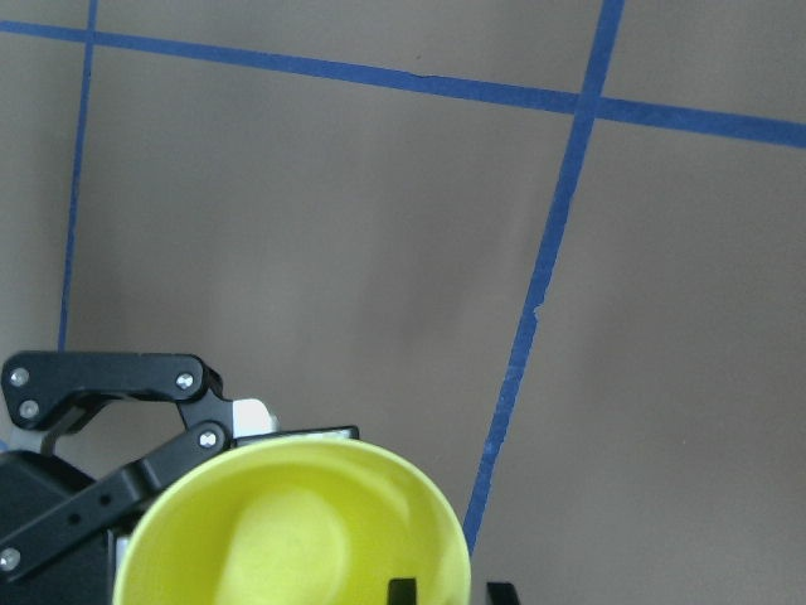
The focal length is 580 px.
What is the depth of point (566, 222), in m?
0.290
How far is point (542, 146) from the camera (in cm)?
29.3
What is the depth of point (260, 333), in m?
0.397
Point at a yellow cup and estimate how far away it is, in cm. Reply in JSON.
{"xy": [286, 519], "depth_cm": 17.8}
